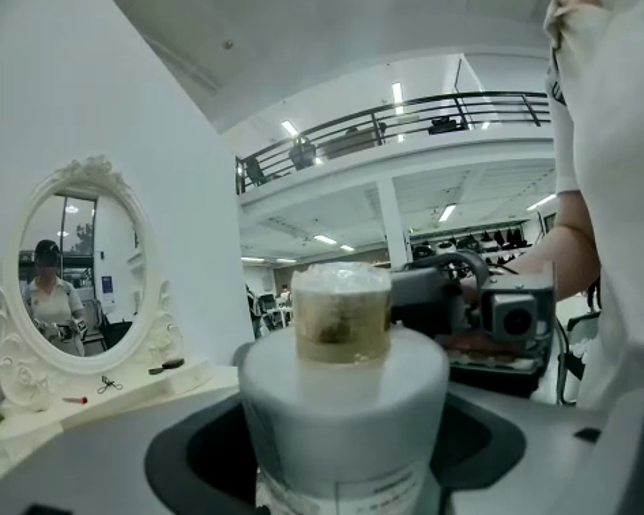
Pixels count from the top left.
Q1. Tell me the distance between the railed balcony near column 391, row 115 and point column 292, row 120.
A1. distance from the railed balcony near column 391, row 115 to point column 292, row 120 is roughly 216 centimetres

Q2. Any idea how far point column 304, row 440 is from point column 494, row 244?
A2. The distance from point column 304, row 440 to point column 494, row 244 is 352 centimetres.

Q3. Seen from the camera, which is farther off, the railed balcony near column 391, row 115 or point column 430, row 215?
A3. Checking the railed balcony near column 391, row 115 against point column 430, row 215, the farther from the camera turns out to be point column 430, row 215.

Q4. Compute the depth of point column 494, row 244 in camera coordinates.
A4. The scene depth at point column 494, row 244 is 246 centimetres.

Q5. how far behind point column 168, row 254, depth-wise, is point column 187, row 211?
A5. Taking point column 168, row 254 as the reference, point column 187, row 211 is farther away by 13 centimetres.

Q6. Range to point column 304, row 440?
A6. Judging by eye, point column 304, row 440 is 5 centimetres from the camera.

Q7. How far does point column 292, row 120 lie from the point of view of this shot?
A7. The photo places point column 292, row 120 at a depth of 412 centimetres.

